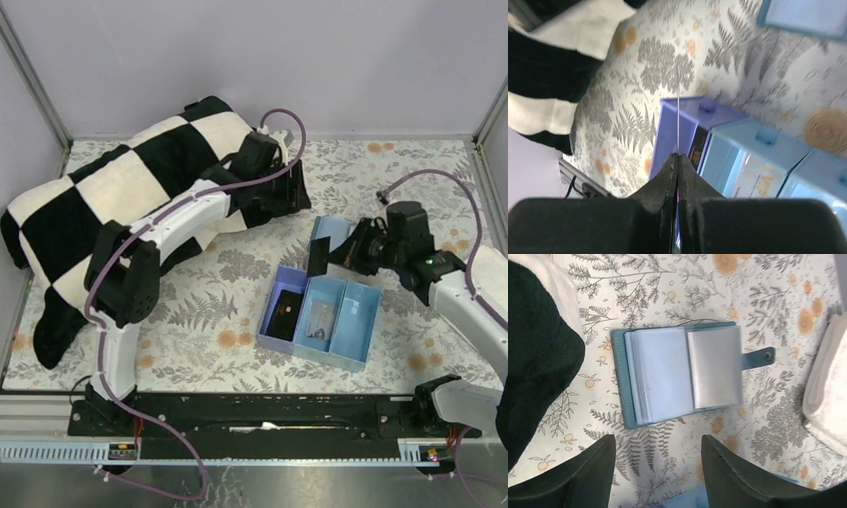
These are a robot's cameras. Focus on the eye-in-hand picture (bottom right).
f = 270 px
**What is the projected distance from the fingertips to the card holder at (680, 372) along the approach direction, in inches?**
I'd say 5.2 in.

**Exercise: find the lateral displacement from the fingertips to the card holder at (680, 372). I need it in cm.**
It's 2.1 cm right.

